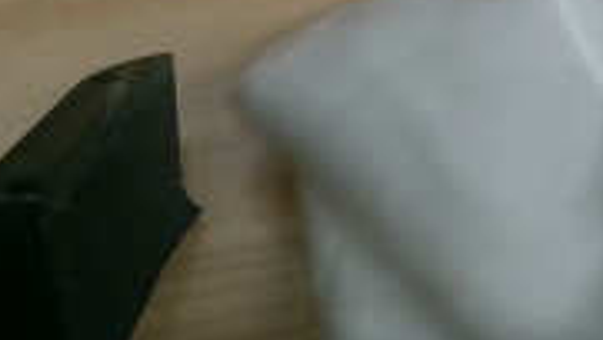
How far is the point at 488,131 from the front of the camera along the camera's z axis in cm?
11.0

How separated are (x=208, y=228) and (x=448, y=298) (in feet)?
0.115

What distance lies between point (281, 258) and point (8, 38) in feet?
0.179

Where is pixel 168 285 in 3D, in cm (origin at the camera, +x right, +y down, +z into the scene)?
(-1.8, 1.6, 10.4)

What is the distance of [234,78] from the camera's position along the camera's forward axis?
0.113 m

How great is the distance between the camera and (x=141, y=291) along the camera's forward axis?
83mm

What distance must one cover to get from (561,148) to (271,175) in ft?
0.147

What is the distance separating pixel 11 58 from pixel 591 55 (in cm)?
9.3

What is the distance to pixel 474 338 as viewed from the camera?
8.6 cm

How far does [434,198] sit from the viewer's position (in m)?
0.106

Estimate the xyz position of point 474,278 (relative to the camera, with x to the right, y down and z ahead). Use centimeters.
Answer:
(2.4, 1.5, 10.0)

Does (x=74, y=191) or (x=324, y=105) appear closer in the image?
(x=74, y=191)

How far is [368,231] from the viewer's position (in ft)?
0.347

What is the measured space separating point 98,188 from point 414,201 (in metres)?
0.049

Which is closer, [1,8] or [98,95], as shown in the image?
[98,95]

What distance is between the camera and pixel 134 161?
0.080 meters

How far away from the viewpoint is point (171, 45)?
11.5cm

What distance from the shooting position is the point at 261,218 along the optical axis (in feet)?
0.351

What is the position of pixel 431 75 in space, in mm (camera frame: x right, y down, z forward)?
(21, -15, 113)

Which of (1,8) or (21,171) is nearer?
(21,171)

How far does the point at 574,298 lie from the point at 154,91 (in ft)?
0.182
